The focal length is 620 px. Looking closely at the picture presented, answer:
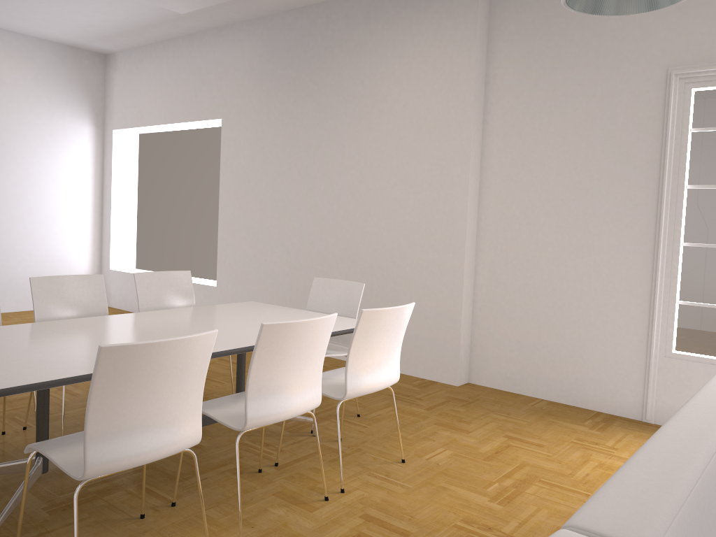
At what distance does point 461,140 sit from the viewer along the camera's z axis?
5185mm

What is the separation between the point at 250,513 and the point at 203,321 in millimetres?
1220

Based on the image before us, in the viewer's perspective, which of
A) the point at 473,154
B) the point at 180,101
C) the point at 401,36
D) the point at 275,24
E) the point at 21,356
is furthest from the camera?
the point at 180,101

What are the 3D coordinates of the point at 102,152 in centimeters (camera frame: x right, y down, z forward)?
(-358, -145, 868)

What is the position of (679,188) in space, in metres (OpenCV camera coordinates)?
(2.25, -0.47, 4.33)

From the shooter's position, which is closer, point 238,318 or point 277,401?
point 277,401

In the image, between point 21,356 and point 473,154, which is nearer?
point 21,356

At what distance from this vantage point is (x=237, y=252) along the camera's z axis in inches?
274

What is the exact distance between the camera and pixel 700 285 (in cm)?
430

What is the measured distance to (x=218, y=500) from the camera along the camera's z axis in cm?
296

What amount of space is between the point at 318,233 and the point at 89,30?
157 inches

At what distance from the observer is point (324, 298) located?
4.51 metres

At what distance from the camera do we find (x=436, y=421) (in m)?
4.29

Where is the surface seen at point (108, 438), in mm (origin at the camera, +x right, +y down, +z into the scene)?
(-846, 622, 2104)

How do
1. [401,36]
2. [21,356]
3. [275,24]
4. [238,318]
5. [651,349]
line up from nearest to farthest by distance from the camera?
[21,356] < [238,318] < [651,349] < [401,36] < [275,24]

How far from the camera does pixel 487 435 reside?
405 cm

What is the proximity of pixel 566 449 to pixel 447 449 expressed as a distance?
750mm

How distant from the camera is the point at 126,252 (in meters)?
8.83

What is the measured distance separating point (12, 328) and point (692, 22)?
184 inches

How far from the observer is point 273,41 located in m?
6.55

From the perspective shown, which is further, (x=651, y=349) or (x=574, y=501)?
(x=651, y=349)

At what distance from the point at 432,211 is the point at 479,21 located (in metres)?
1.61

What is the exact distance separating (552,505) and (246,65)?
18.0ft
